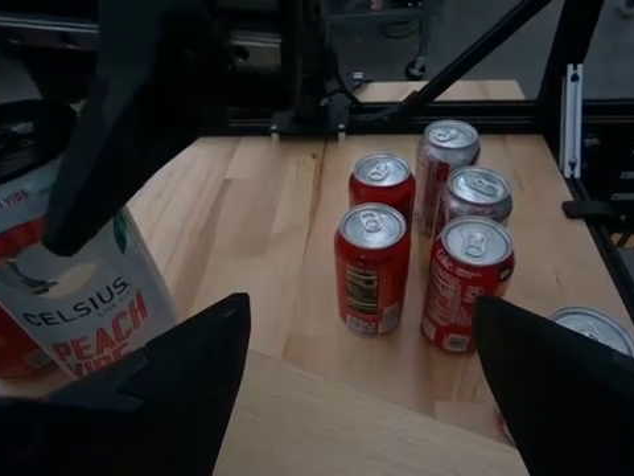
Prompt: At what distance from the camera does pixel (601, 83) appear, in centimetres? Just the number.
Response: 242.9

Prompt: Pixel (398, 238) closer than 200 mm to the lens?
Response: nope

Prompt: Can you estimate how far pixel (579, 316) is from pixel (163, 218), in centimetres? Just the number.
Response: 48.6

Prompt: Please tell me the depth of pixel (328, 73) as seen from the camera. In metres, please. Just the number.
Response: 0.651

